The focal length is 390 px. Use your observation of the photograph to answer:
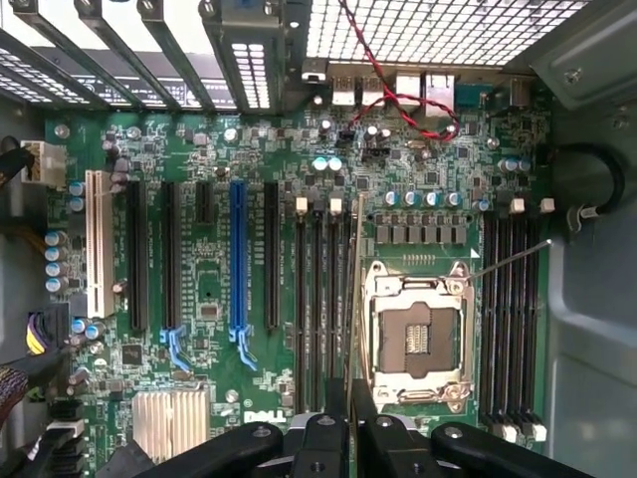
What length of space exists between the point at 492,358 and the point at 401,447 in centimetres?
20.5

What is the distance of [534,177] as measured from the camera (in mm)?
263

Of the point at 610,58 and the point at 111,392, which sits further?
the point at 111,392

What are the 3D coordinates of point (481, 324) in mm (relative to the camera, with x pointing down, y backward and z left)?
(55, -264, -111)

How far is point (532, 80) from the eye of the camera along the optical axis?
0.768 ft

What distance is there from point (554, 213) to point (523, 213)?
0.113ft

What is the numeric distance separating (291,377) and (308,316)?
0.042m

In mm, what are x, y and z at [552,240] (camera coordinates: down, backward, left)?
(-2, -264, -160)

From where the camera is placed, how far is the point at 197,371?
25.0 cm

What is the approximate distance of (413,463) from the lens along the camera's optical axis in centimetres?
8.0

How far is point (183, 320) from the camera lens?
0.813 ft

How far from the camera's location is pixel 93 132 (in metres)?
0.238

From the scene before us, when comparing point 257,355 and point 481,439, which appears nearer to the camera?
point 481,439

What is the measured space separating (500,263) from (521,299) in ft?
0.199

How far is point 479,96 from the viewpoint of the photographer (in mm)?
251

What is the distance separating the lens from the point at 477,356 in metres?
0.265

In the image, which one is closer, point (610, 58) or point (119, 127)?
point (610, 58)

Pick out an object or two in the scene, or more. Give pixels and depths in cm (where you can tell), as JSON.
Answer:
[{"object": "CPU socket", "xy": [417, 338], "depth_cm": 25.9}, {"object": "small silver heatsink", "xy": [171, 421], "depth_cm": 24.3}, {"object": "red wire", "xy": [398, 100]}]
